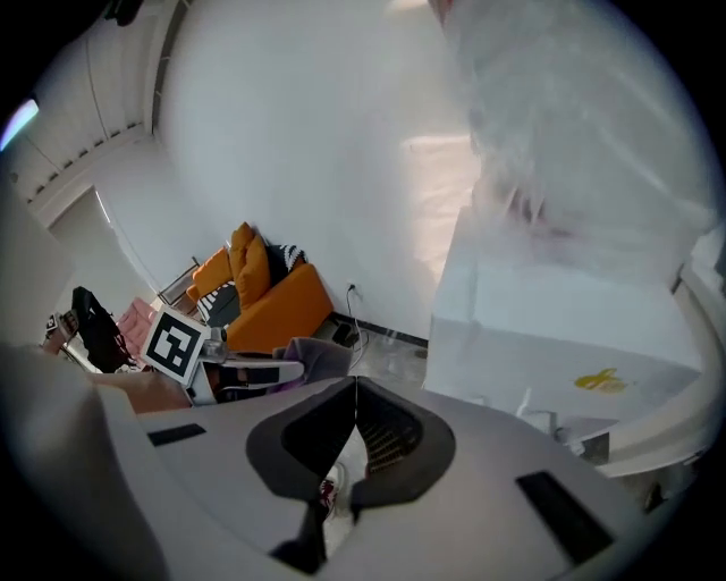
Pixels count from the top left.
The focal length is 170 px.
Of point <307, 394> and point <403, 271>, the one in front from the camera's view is point <307, 394>.
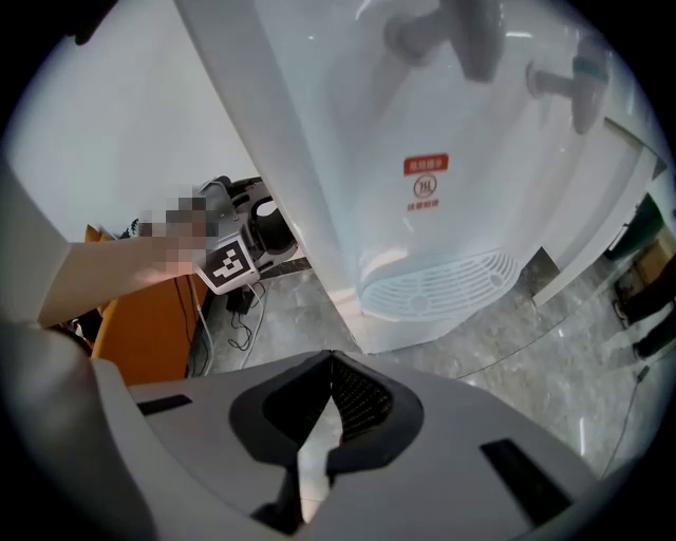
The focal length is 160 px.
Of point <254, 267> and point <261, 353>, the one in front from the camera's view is point <254, 267>.
